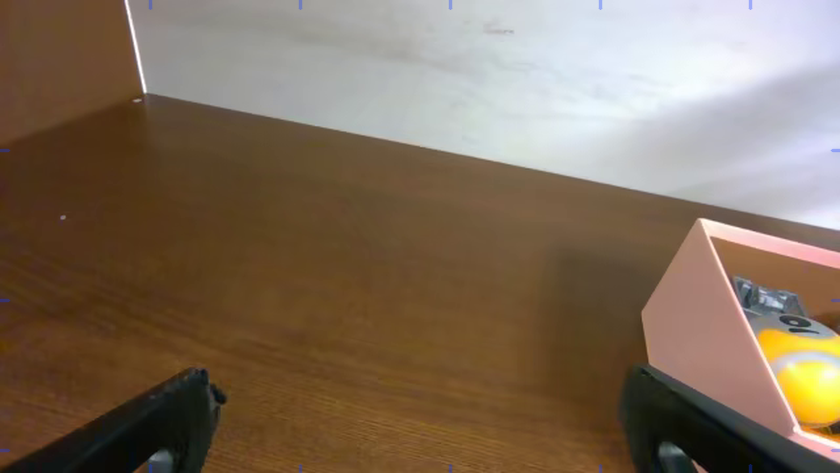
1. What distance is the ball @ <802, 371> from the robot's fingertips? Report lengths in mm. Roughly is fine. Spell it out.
Two hundred thirty-nine millimetres.
